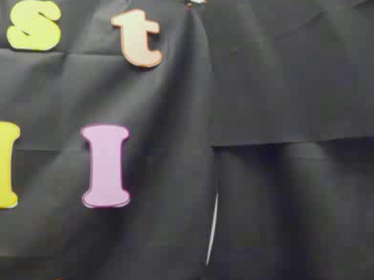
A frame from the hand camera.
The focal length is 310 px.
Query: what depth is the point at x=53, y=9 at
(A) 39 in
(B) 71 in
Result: A
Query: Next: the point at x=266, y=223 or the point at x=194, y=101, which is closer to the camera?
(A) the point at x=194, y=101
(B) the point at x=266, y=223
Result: B
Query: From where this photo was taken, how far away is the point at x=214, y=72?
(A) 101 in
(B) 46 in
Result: B
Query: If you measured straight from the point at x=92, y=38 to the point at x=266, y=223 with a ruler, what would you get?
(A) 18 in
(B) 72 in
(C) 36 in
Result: C
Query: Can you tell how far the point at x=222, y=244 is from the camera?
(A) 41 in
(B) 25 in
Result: A
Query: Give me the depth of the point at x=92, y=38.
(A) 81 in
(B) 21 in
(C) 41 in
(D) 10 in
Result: C
